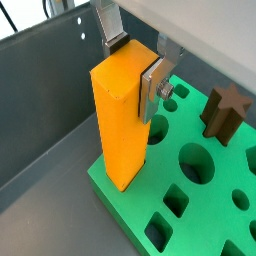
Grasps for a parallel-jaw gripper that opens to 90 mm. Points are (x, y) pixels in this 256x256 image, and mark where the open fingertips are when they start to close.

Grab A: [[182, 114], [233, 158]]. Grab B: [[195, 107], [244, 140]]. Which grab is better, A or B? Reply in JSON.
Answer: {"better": "B", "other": "slips"}

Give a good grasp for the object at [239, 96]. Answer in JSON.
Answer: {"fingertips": [[199, 101], [243, 132]]}

